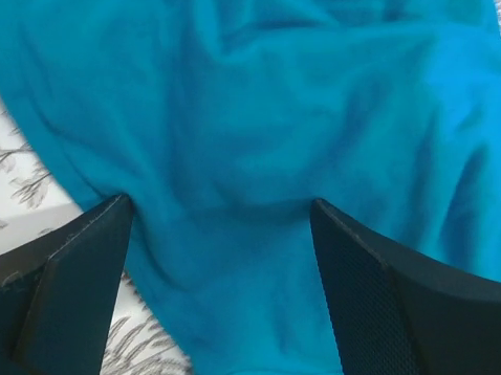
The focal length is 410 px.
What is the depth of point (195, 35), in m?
0.137
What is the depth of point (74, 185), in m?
0.143
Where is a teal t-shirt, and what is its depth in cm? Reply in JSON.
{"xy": [225, 63], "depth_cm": 13.9}
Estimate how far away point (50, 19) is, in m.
0.127
